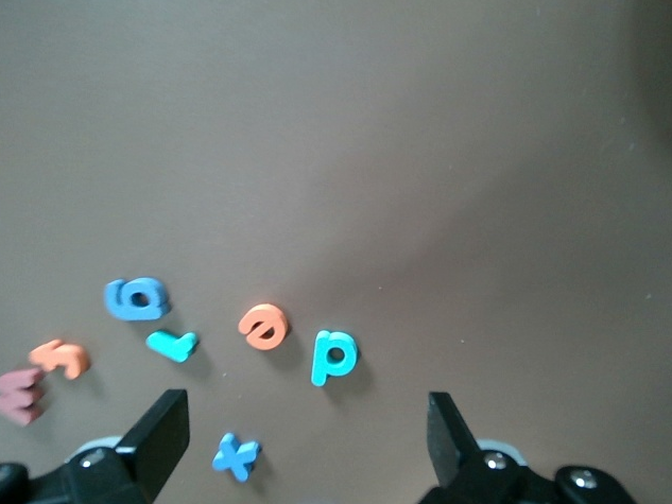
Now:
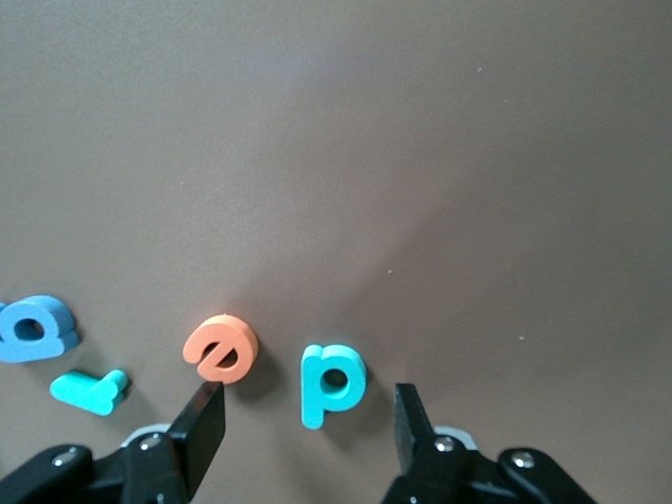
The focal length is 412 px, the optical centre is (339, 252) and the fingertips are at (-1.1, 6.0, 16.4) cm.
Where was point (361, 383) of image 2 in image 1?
[353, 359]
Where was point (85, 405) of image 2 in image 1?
[167, 354]
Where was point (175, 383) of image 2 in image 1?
[229, 345]
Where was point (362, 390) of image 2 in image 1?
[353, 364]
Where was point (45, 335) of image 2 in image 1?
[149, 304]
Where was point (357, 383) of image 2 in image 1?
[350, 358]
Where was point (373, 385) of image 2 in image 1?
[362, 361]
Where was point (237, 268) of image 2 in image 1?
[280, 275]
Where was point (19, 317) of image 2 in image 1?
[134, 291]
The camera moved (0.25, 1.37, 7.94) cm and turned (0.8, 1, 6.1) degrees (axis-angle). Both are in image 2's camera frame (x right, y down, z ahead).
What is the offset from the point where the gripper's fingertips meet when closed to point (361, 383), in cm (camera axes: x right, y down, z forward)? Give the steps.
Match in image 1: (353, 359)
Lens distortion: small
With the camera's turn undone = (353, 359) rotated by (-0.8, -1, -6.1) degrees = (357, 363)
Shift in y = 363 - 383 = -20 px
Pixels from centre = 363 - 252 = 111 px
Depth = (focal length * move down - pixels from centre * move ahead) / shift = (412 * 1.37 - 111 * 7.94) / (-20) = (564.44 - 881.34) / (-20) = -316.9 / (-20) = 15.8 cm
Right of the camera = (x - centre x) * depth / focal length = (361 - 339) * 15.8 / 412 = 0.8 cm
Down from the camera = (y - centre y) * depth / focal length = (383 - 252) * 15.8 / 412 = 5.0 cm
From the fingertips = (right, down, depth) - fingertips = (0.8, 5.0, 15.8) - (-1.1, 6.0, 16.4) = (1.9, -1.0, -0.6) cm
Would the fingertips close on that exact spot? yes
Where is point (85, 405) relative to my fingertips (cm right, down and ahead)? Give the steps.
Match in image 1: (167, 354)
Lens distortion: small
With the camera's turn undone = (167, 354) rotated by (-0.8, -1, -6.1) degrees = (170, 379)
Shift in x = 170 - 85 = 85 px
Pixels from centre = 170 - 339 = -169 px
Depth = (focal length * move right - pixels from centre * move ahead) / shift = (412 * 0.25 - (-169) * 7.94) / 85 = (103 - (-1341.86)) / 85 = 1444.86 / 85 = 17.0 cm
Right of the camera = (x - centre x) * depth / focal length = (85 - 339) * 17.0 / 412 = -10.5 cm
Down from the camera = (y - centre y) * depth / focal length = (405 - 252) * 17.0 / 412 = 6.3 cm
From the fingertips = (right, down, depth) - fingertips = (-10.5, 6.3, 17.0) - (-1.1, 6.0, 16.4) = (-9.4, 0.3, 0.6) cm
Would the fingertips close on that exact spot? no
